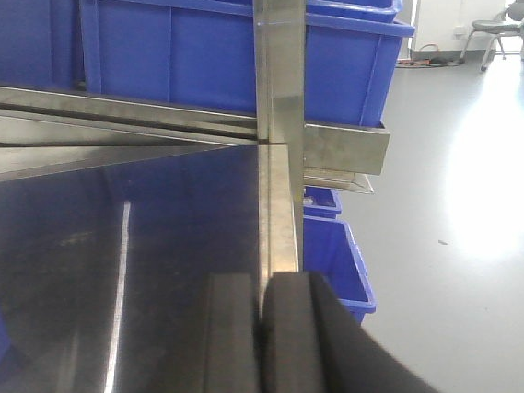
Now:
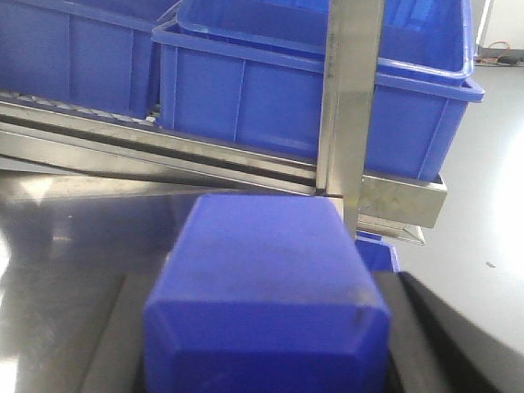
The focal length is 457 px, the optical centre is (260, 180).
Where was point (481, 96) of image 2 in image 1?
[412, 28]
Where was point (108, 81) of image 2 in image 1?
[25, 50]
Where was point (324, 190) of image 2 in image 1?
[267, 139]
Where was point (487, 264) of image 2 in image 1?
[440, 242]
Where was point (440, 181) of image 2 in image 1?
[382, 127]
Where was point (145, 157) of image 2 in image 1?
[73, 122]
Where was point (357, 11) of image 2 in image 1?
out of view
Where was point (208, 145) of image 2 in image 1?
[140, 106]
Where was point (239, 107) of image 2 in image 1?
[171, 62]
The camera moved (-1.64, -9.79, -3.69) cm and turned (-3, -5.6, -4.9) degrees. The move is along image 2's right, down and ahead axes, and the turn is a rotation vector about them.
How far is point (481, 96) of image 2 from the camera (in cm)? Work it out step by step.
Same point in image 1: (412, 28)
Lens distortion: small
With the camera's turn undone = (412, 28) rotated by (3, 5.6, 4.9) degrees = (481, 11)
Disparity in y = 11 - 96 = -85 px
Pixels from centre = 11 - 180 = -169 px
Depth = (focal length × move down - pixels from centre × move ahead) / disparity = (457 × (-9.79) - (-169) × (-3.69)) / (-85) = (-4474.03 - 623.61) / (-85) = -5097.64 / (-85) = 60.0 cm
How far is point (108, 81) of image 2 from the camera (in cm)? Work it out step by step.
Same point in image 1: (25, 50)
Lens distortion: small
With the camera's turn undone = (25, 50) rotated by (3, 5.6, 4.9) degrees = (88, 13)
Disparity in y = 13 - 81 = -68 px
Pixels from centre = 13 - 180 = -167 px
Depth = (focal length × move down - pixels from centre × move ahead) / disparity = (457 × (-9.79) - (-167) × (-3.69)) / (-68) = (-4474.03 - 616.23) / (-68) = -5090.26 / (-68) = 74.9 cm
